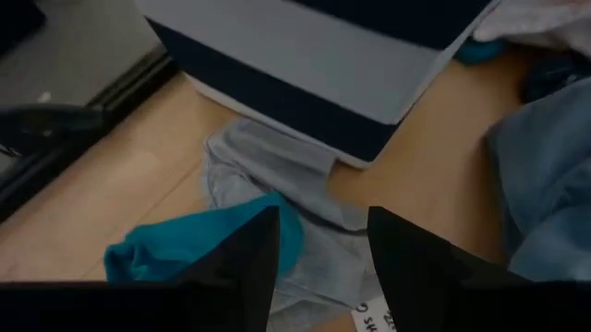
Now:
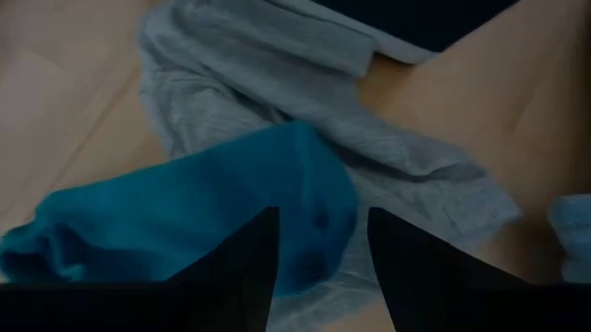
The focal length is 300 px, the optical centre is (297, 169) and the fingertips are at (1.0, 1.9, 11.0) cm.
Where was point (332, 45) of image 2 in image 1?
[310, 155]
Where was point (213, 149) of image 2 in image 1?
[233, 206]
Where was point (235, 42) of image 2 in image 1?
[256, 151]
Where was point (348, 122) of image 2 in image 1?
[312, 196]
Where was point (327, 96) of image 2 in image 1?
[304, 182]
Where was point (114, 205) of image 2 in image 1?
[170, 233]
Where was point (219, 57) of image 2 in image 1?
[246, 158]
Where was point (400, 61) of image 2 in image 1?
[354, 167]
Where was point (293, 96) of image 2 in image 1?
[283, 181]
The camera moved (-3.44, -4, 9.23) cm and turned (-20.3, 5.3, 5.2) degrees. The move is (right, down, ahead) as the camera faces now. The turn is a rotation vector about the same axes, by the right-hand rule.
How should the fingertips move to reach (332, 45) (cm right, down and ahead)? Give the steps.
In image 1: (310, 155)
Lens distortion: small
With the camera's turn undone = (310, 155) rotated by (20.3, -5.3, -5.2) degrees = (275, 42)
Parallax in x = 275 - 332 = -57 px
Pixels from centre = 275 - 297 = -22 px
Depth = (focal length × move right - pixels from centre × move ahead) / parallax = (300 × (-3.44) - (-22) × 9.23) / (-57) = (-1032 - (-203.06)) / (-57) = -828.94 / (-57) = 14.5 cm
Right of the camera = (x - centre x) × depth / focal length = (332 - 297) × 14.5 / 300 = 1.7 cm
Down from the camera = (y - centre y) × depth / focal length = (45 - 169) × 14.5 / 300 = -6.0 cm
From the fingertips = (right, down, depth) - fingertips = (1.7, -6.0, 14.5) - (1.0, 1.9, 11.0) = (0.7, -7.9, 3.5) cm
Is that point where the fingertips would close? no
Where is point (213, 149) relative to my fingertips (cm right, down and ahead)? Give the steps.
In image 1: (233, 206)
Lens distortion: small
With the camera's turn undone = (233, 206) rotated by (20.3, -5.3, -5.2) degrees = (201, 105)
Parallax in y = 105 - 149 = -44 px
Pixels from centre = 105 - 169 = -64 px
Depth = (focal length × move down - pixels from centre × move ahead) / parallax = (300 × (-4) - (-64) × 9.23) / (-44) = (-1200 - (-590.72)) / (-44) = -609.28 / (-44) = 13.8 cm
Right of the camera = (x - centre x) × depth / focal length = (213 - 297) × 13.8 / 300 = -3.9 cm
Down from the camera = (y - centre y) × depth / focal length = (149 - 169) × 13.8 / 300 = -0.9 cm
From the fingertips = (right, down, depth) - fingertips = (-3.9, -0.9, 13.8) - (1.0, 1.9, 11.0) = (-4.9, -2.8, 2.8) cm
Is that point where the fingertips would close? no
